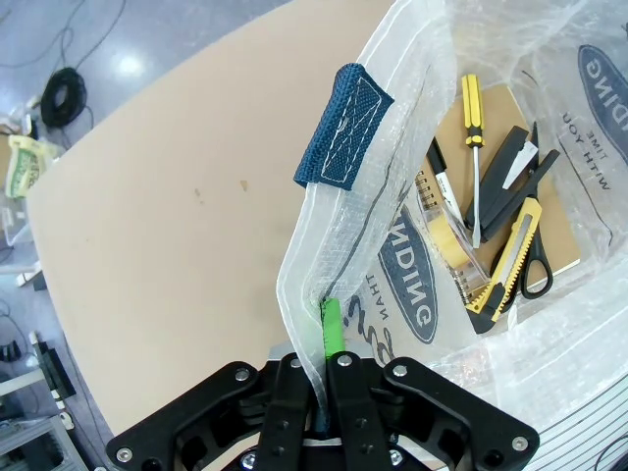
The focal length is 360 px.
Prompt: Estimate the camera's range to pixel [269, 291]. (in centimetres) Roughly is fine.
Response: 38

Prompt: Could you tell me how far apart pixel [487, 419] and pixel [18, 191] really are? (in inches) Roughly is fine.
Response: 70

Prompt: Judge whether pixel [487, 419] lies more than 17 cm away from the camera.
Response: no

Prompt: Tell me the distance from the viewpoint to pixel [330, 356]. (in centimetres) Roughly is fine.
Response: 12

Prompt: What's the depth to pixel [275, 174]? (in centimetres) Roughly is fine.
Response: 38

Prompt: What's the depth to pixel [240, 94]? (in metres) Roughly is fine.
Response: 0.38

